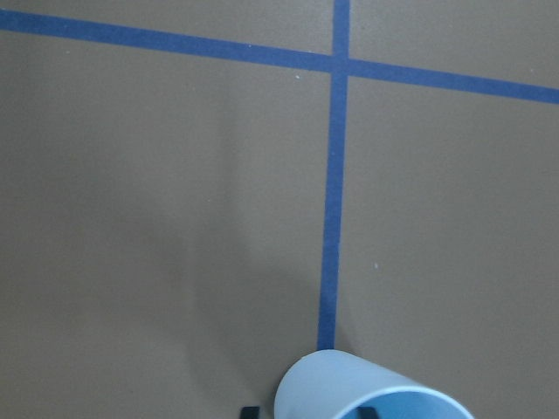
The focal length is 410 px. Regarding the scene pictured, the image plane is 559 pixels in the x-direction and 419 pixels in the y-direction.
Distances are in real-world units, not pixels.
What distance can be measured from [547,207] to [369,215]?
122mm

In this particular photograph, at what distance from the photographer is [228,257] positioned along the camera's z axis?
0.21 metres

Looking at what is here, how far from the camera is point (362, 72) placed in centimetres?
23.2

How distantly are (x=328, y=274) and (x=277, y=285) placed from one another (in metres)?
0.03

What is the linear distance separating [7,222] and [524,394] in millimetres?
307

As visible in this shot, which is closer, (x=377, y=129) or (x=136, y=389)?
(x=136, y=389)

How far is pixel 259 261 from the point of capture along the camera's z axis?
0.22 metres

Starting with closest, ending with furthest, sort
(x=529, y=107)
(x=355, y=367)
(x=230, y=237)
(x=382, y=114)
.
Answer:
(x=355, y=367) < (x=230, y=237) < (x=382, y=114) < (x=529, y=107)

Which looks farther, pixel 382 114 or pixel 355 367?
pixel 382 114

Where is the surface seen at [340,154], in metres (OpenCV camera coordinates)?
(0.034, -0.032, 0.228)

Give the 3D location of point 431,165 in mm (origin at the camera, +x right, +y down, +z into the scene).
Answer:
(90, -27, 240)

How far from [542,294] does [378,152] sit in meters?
0.14

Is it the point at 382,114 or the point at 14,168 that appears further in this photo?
the point at 382,114

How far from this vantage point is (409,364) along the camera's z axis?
0.768 feet

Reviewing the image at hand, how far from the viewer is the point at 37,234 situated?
19.4cm

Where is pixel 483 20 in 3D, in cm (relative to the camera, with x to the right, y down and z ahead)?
(12.6, -11.8, 25.0)

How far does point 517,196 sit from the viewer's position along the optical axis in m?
0.25

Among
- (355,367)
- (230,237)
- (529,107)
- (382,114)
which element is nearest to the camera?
(355,367)

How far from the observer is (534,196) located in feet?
0.83

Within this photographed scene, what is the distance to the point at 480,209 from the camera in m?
0.25

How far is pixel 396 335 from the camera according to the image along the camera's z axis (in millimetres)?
233

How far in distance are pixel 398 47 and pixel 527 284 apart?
16.6 cm

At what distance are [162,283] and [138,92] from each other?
98 millimetres
